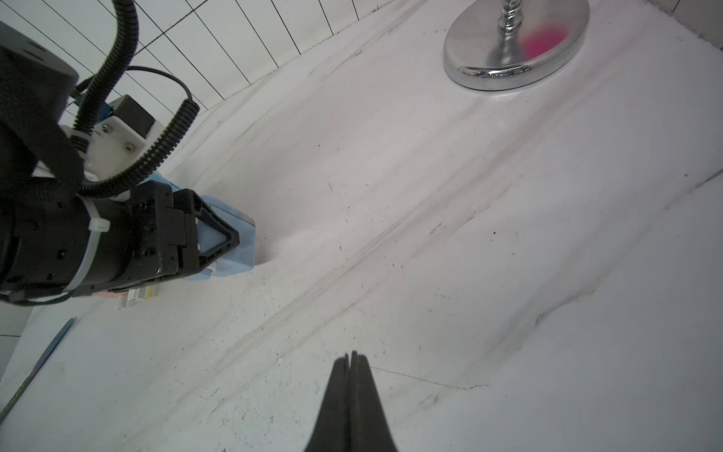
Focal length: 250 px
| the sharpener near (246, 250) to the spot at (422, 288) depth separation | 4.6 cm |
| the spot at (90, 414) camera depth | 34.2 cm |
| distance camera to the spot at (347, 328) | 25.4 cm |
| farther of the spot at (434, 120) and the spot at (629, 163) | the spot at (434, 120) |
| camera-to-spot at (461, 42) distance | 32.1 cm |
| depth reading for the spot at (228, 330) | 31.0 cm |
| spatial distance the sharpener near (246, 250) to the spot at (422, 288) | 19.5 cm |
